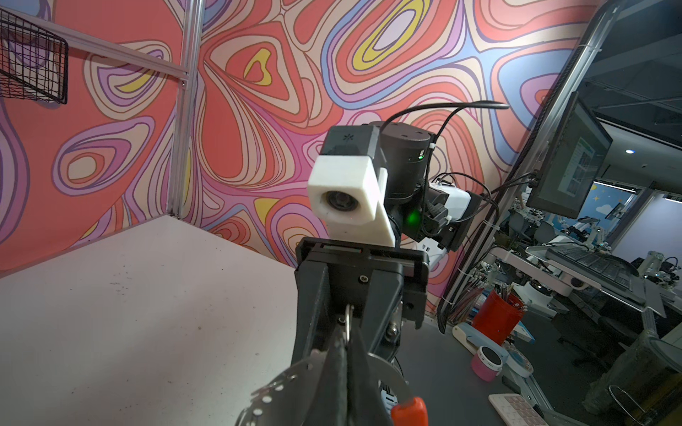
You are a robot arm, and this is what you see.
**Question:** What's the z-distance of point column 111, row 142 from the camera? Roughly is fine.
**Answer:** 0.63 meters.

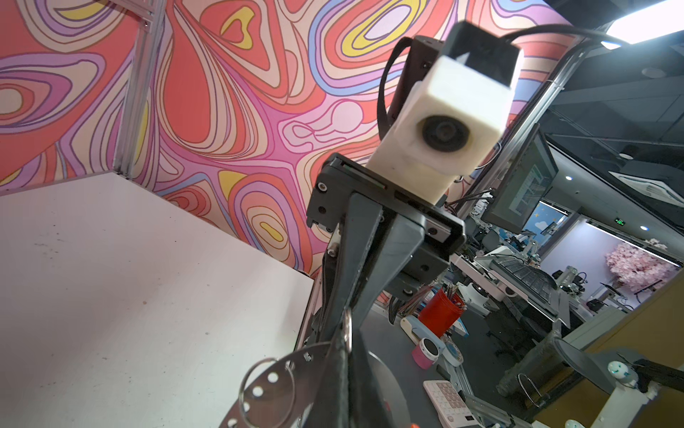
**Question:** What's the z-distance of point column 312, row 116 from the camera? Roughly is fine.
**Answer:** 0.70 meters.

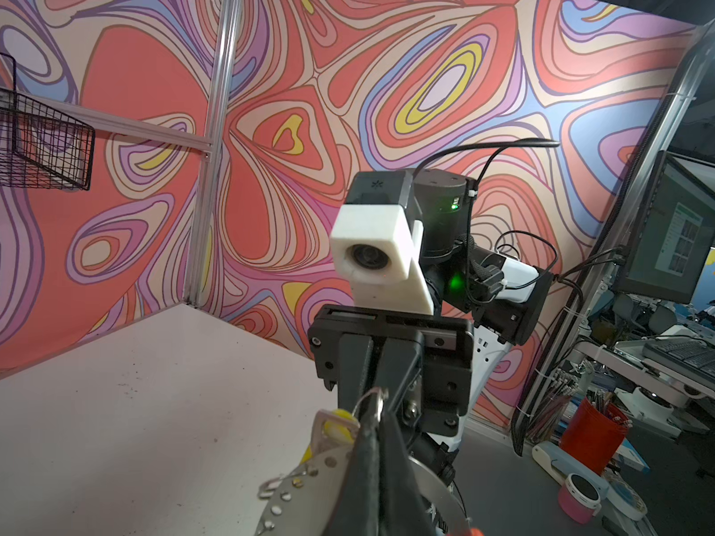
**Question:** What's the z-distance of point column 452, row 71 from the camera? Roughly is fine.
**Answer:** 0.66 meters.

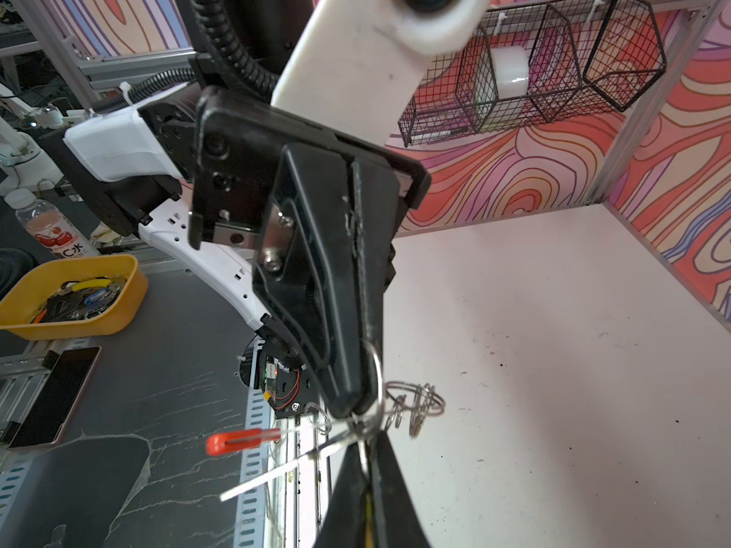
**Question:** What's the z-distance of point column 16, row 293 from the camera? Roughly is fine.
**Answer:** 0.61 meters.

